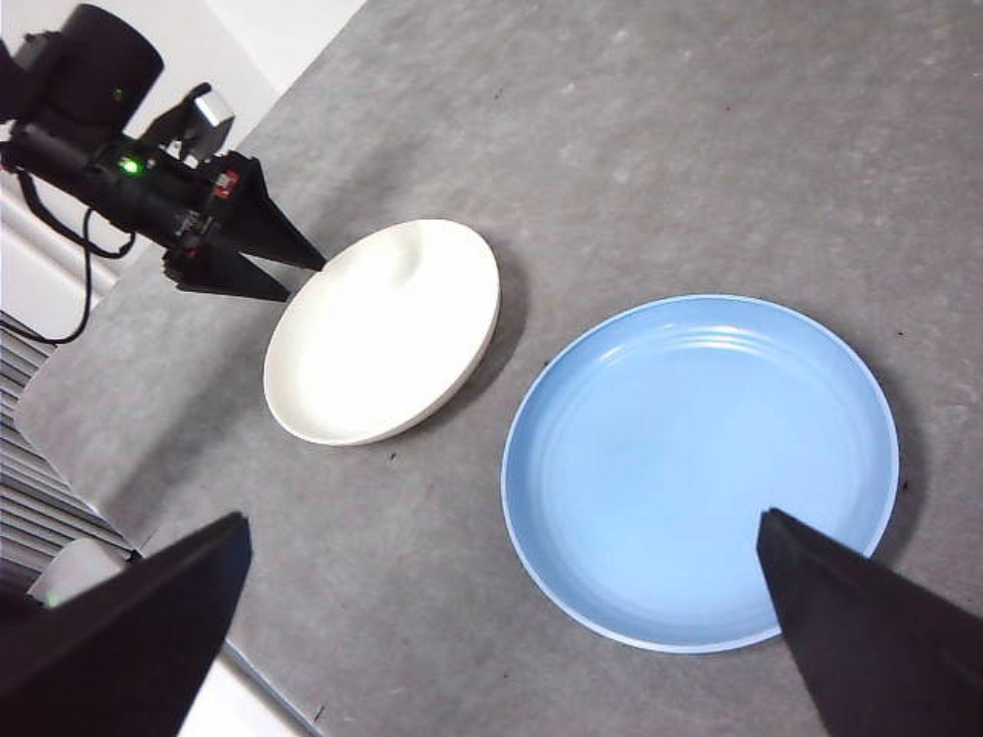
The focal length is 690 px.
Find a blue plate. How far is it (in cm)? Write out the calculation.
Pixel: (699, 459)
Opposite edges: (547, 595), (846, 344)
Span in pixels = sqrt((846 - 547)**2 + (595 - 344)**2) = 390 px
Physical span ~ 19.7 cm
Distance = focal length * physical span / span in pixels = 690 * 19.7 / 390 = 34.9 cm
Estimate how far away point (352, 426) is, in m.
0.484
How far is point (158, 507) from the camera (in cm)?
54.0
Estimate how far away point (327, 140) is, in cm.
74.1
